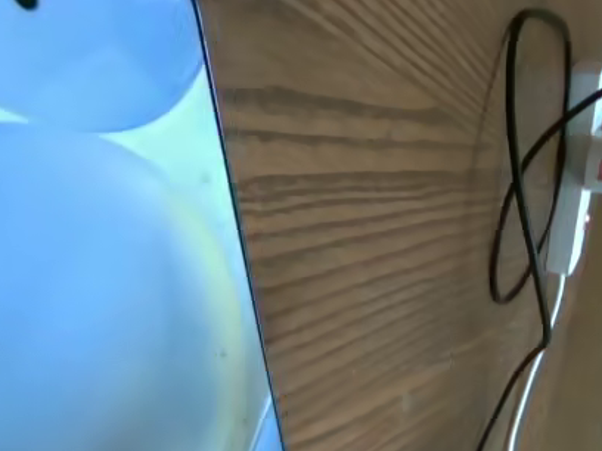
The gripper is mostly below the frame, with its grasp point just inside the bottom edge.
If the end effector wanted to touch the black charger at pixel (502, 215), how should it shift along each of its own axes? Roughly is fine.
Right: 92mm; down: 38mm; forward: 219mm
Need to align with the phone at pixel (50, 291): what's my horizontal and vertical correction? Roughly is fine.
Left: 51mm; up: 33mm
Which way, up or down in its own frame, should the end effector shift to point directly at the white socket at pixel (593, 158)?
Down
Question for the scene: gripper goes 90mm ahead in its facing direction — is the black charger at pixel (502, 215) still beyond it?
Yes
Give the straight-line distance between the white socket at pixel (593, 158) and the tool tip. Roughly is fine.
394mm
